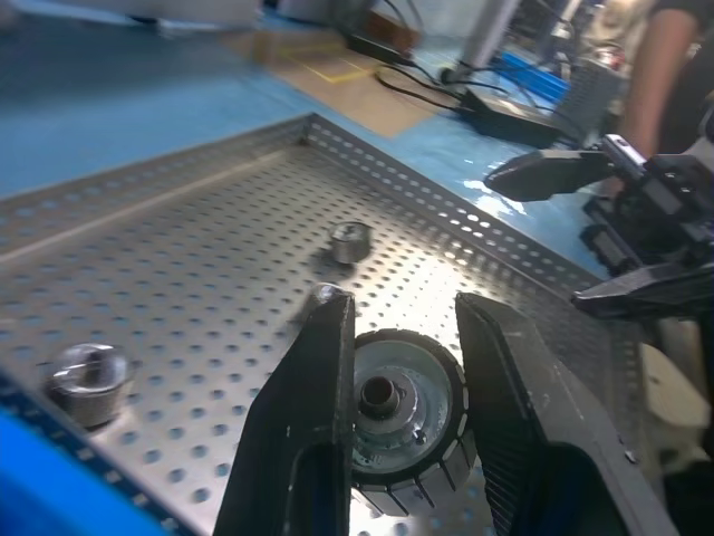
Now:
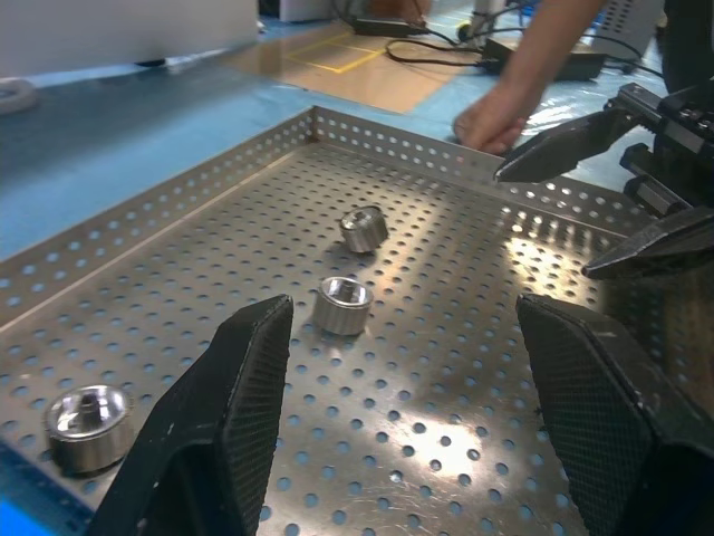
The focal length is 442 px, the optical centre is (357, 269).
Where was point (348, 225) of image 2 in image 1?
[338, 235]
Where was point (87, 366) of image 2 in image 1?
[76, 322]
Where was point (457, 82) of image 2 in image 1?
[435, 120]
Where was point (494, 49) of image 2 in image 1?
[471, 100]
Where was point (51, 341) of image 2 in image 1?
[34, 289]
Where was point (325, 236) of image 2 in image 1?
[311, 240]
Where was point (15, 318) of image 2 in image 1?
out of view
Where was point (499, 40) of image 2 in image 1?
[476, 93]
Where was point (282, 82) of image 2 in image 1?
[276, 77]
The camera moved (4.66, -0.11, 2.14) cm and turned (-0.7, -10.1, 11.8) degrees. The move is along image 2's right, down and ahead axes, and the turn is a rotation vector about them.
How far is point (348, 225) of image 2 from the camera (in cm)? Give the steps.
Match in image 1: (338, 235)
Lens distortion: small
With the camera's turn undone = (338, 235) rotated by (0.7, 10.1, -11.8) degrees = (409, 226)
Shift in x = 409 - 348 = 61 px
Pixels from centre = 409 - 357 = 52 px
Depth = (focal length * move right - pixels from centre * move ahead) / shift = (442 * 4.66 - 52 * 2.14) / 61 = (2059.72 - 111.28) / 61 = 1948.44 / 61 = 31.9 cm
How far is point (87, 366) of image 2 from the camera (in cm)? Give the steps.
Match in image 1: (76, 322)
Lens distortion: small
With the camera's turn undone = (76, 322) rotated by (0.7, 10.1, -11.8) degrees = (189, 356)
Shift in x = 189 - 87 = 102 px
Pixels from centre = 189 - 357 = -168 px
Depth = (focal length * move right - pixels from centre * move ahead) / shift = (442 * 4.66 - (-168) * 2.14) / 102 = (2059.72 - (-359.52)) / 102 = 2419.24 / 102 = 23.7 cm
